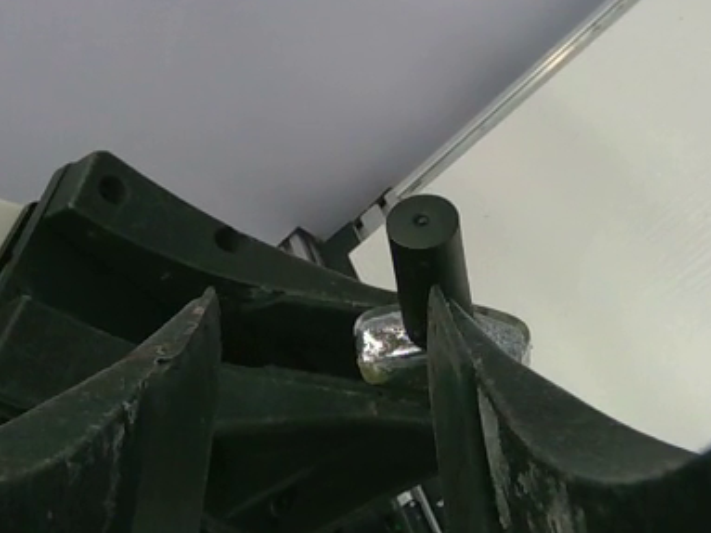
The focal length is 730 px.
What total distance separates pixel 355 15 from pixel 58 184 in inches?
16.05

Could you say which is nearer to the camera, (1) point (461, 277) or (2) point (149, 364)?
(2) point (149, 364)

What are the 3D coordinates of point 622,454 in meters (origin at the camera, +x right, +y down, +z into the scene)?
(0.027, 0.019, 0.073)

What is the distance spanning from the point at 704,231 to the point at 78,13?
0.427 metres

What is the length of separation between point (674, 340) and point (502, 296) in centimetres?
12.4

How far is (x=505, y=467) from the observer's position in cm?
7.5

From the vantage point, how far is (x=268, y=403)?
0.540 ft

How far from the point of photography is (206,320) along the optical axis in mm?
137

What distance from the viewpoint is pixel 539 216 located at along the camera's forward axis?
529mm

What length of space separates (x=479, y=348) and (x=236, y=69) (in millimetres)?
471

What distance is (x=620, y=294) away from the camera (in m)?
0.467

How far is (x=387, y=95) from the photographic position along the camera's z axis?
0.607 meters

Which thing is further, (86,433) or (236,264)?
(236,264)

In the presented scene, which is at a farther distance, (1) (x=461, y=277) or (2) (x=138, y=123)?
(2) (x=138, y=123)

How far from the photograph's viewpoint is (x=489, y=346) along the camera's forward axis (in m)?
0.117

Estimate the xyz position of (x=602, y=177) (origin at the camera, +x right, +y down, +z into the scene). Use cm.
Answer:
(17.3, -6.3, 50.8)

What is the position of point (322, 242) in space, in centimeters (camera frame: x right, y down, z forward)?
(-3.2, -2.4, 69.8)

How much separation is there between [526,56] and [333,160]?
0.190 m

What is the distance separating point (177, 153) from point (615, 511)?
1.857 ft

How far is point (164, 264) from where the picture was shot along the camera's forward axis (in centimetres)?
18.0

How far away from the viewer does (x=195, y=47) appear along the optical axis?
1.701 ft

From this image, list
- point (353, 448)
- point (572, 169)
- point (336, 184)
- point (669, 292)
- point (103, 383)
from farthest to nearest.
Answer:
point (336, 184) → point (572, 169) → point (669, 292) → point (353, 448) → point (103, 383)

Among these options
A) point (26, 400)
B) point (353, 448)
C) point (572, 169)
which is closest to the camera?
point (26, 400)
